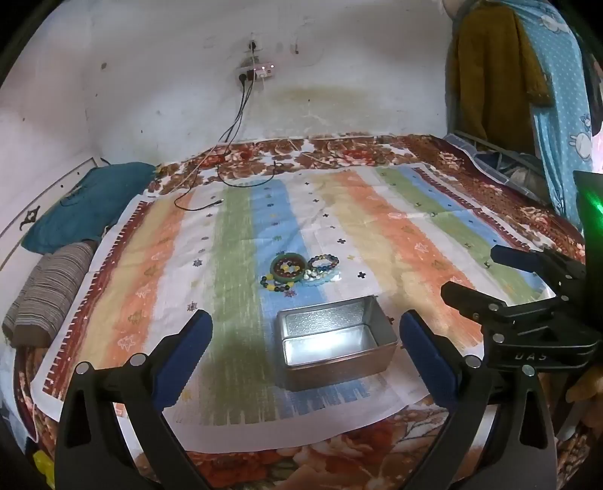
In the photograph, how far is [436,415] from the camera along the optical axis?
18.9 cm

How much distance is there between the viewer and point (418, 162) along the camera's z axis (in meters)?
0.997

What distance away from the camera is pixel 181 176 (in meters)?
0.892

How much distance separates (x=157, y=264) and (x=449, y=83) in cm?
167.8

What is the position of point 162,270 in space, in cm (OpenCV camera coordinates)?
(-32.5, 5.0, 45.6)

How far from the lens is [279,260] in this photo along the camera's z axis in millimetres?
487

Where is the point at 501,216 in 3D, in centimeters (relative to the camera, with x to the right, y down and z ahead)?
(73.2, -11.9, 62.8)

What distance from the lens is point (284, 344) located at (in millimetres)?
324

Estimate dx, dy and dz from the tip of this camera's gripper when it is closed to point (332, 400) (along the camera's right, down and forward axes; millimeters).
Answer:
(34, 156, 115)

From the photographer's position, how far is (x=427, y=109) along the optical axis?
1067 millimetres

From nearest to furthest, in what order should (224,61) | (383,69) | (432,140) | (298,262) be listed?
1. (298,262)
2. (224,61)
3. (383,69)
4. (432,140)

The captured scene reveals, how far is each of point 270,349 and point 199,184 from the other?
765mm

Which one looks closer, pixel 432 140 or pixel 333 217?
pixel 333 217

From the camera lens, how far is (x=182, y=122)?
89.8 cm

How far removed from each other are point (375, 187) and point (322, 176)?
0.676ft

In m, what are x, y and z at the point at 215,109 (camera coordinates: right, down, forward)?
(-0.430, -0.669, 0.904)

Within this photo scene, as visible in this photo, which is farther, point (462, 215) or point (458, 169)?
point (458, 169)

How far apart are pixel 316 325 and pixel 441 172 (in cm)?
101.5

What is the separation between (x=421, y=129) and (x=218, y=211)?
123.5 centimetres

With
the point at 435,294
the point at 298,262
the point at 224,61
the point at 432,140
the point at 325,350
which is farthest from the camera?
the point at 432,140

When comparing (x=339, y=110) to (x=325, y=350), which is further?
(x=339, y=110)

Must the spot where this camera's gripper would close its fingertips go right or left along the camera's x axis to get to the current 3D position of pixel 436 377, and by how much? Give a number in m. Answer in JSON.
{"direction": "right", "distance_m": 0.050}

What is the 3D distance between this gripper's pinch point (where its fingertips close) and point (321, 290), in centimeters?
29.3

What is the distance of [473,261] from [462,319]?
19.9 centimetres

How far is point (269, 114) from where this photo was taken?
38.70 inches

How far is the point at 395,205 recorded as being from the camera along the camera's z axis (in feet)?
2.230

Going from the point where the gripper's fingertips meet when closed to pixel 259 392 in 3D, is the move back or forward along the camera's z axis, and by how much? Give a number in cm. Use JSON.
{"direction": "forward", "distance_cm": 12.9}
